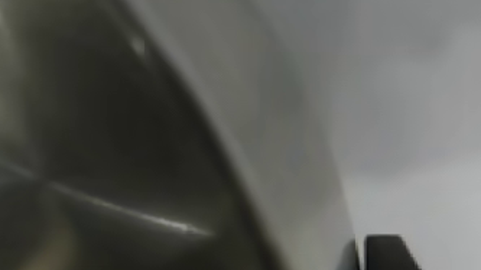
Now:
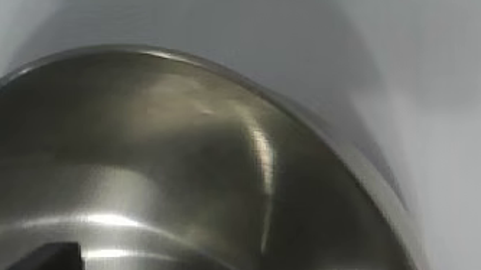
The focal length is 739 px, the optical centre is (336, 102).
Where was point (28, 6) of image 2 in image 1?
out of view
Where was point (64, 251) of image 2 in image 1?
on the gripper
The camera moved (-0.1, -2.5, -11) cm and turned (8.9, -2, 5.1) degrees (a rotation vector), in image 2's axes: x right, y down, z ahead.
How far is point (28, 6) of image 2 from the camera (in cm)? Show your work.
Same point in image 1: out of view, so can't triangulate
Estimated depth ≈ 33.5 cm
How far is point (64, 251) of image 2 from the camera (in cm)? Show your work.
Same point in image 1: it moves with the camera, so can't triangulate
Estimated depth ≈ 11.3 cm
